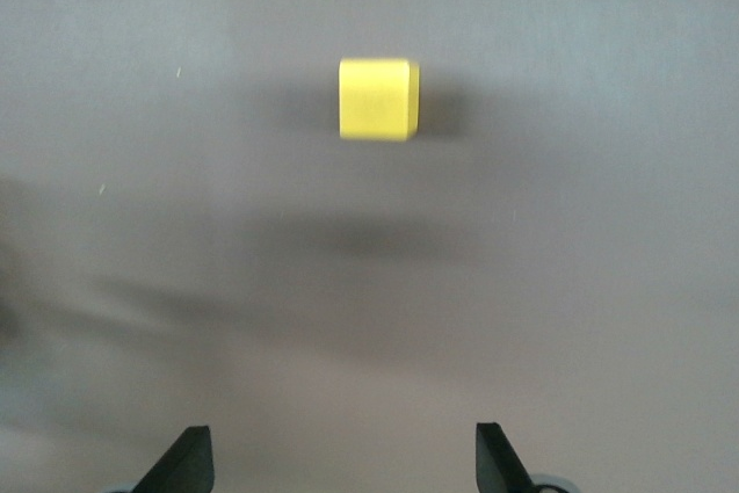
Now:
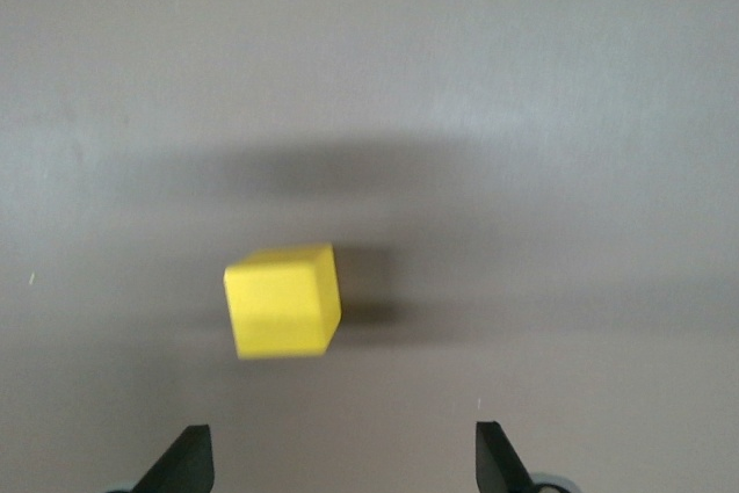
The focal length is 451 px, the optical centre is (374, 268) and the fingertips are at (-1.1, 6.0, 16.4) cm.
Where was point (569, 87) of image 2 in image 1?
out of view
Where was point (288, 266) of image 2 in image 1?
[390, 64]
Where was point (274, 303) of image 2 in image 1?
[374, 94]
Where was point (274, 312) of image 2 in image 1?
[373, 102]
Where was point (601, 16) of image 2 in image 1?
out of view
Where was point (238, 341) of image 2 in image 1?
[341, 122]
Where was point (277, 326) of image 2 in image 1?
[374, 113]
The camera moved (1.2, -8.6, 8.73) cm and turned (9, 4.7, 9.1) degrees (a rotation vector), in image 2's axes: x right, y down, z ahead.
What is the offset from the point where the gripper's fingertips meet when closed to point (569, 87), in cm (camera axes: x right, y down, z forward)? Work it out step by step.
Same point in image 1: out of view, so can't triangulate
Depth by eye ≈ 23.5 cm
Right of the camera ≈ 10.3 cm
Down from the camera ≈ -9.6 cm
From the fingertips = (right, down, depth) - fingertips = (10.3, -9.6, 23.5) - (-1.1, 6.0, 16.4) = (11.4, -15.6, 7.1) cm
Would closing now pinch that exact spot? no
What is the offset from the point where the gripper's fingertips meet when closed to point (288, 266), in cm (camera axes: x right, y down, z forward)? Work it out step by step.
Same point in image 1: (390, 64)
Lens distortion: small
With the camera's turn undone = (390, 64) rotated by (-9, -4.7, -9.1) degrees = (328, 146)
Shift in y = 146 - 266 = -120 px
Pixels from centre = 146 - 268 = -122 px
Depth = (focal length × move down - pixels from centre × move ahead) / shift = (451 × (-8.6) - (-122) × 8.73) / (-120) = (-3878.6 - (-1065.06)) / (-120) = -2813.54 / (-120) = 23.4 cm
Right of the camera = (x - centre x) × depth / focal length = (288 - 374) × 23.4 / 451 = -4.5 cm
Down from the camera = (y - centre y) × depth / focal length = (266 - 268) × 23.4 / 451 = -0.1 cm
From the fingertips = (right, down, depth) - fingertips = (-4.5, -0.1, 23.4) - (-1.1, 6.0, 16.4) = (-3.4, -6.1, 7.0) cm
Would closing now pinch that exact spot? no
